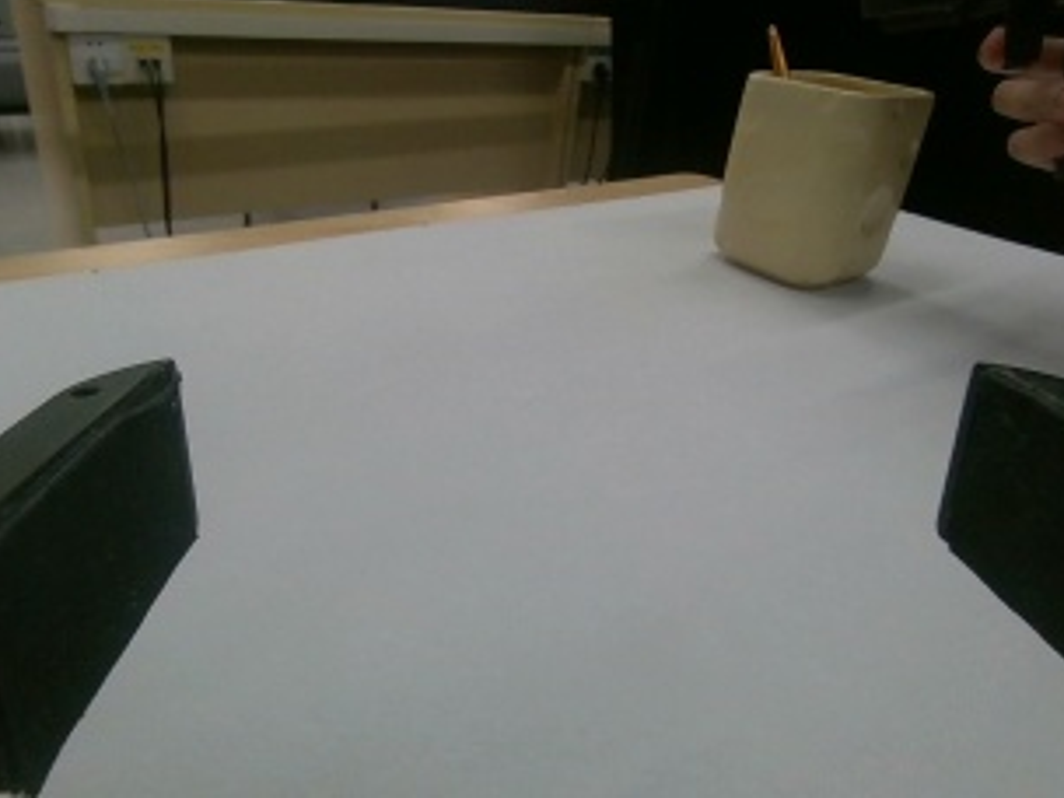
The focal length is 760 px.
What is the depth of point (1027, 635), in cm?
21.5
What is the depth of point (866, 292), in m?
0.450
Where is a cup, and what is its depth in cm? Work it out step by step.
Position in the image: (827, 127)
Edge pixels: (728, 155), (901, 199)
Apparent size = sqrt((901 - 728)**2 + (199 - 155)**2) = 179 px
Real size ~ 10.0 cm
Distance = focal length * real size / apparent size = 760 * 10.0 / 179 = 42.5 cm
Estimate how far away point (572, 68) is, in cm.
187.4
